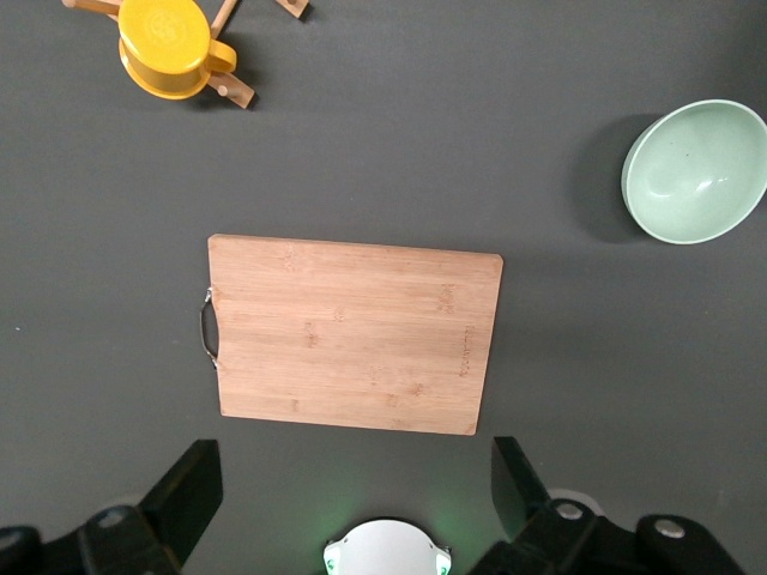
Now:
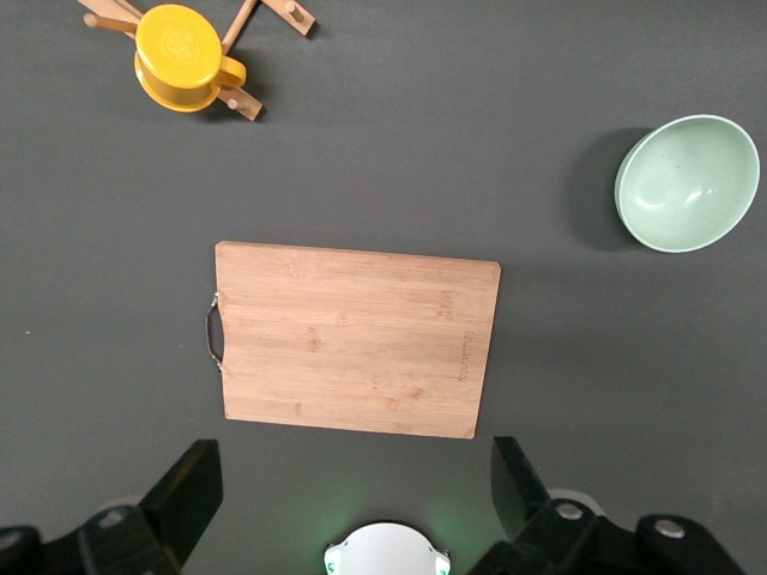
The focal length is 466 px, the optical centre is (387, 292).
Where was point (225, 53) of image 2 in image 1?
[215, 37]
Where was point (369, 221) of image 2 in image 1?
[367, 212]
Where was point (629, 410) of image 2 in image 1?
[634, 405]
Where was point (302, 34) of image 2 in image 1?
[295, 16]
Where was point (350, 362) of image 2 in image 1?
[348, 358]
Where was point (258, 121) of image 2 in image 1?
[250, 109]
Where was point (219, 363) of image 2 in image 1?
[215, 359]
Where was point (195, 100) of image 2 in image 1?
[184, 86]
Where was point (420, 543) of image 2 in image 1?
[420, 540]
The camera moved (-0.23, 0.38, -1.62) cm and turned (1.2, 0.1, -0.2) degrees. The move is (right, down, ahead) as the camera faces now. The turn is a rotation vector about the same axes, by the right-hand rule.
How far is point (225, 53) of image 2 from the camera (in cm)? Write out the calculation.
Same point in image 1: (215, 37)
Lens distortion: small
With the camera's turn undone = (215, 37) rotated by (-1.2, -0.1, 0.2) degrees = (217, 49)
Shift in x = 217 - 225 = -8 px, too small to triangulate
Estimated depth ~ 47.6 cm
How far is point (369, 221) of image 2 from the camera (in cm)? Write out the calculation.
Same point in image 1: (367, 212)
Lens distortion: small
With the camera's turn undone = (367, 212) rotated by (-1.2, -0.1, 0.2) degrees = (367, 222)
Shift in x = 367 - 369 = -2 px, too small to triangulate
Estimated depth ~ 53.2 cm
